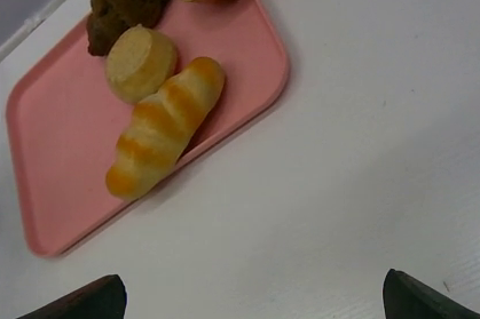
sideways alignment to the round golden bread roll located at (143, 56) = left 9.5 cm
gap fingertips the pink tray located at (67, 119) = 38.8 cm
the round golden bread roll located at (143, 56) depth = 36.6 cm
